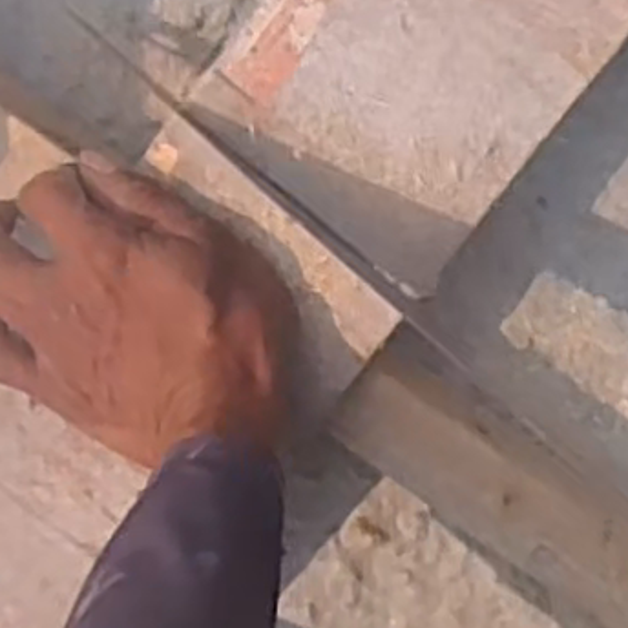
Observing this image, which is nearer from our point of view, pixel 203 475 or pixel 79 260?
pixel 203 475

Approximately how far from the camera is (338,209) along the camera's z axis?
499 millimetres

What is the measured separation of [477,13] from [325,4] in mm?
65

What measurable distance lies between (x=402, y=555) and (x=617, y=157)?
0.728ft

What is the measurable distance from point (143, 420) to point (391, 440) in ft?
0.346

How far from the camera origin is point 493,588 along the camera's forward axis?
1.929 feet

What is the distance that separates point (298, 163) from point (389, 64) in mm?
57

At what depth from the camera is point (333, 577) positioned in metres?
0.607

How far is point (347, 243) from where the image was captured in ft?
1.645

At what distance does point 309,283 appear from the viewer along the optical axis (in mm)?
502

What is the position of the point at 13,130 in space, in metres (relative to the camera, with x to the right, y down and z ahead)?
(-0.135, -0.084, 0.548)

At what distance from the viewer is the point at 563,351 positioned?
562 mm

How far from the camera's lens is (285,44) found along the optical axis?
1.644ft

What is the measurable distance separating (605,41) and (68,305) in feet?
0.804

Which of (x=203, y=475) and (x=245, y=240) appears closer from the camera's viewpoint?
(x=203, y=475)

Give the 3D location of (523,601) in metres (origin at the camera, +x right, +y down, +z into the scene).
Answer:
(0.101, 0.138, 0.584)

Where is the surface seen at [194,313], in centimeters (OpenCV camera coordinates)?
(-4.6, -0.1, 47.4)

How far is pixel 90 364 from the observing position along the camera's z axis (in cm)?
49.8

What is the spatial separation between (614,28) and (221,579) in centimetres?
26.6

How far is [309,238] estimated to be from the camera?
0.500 meters
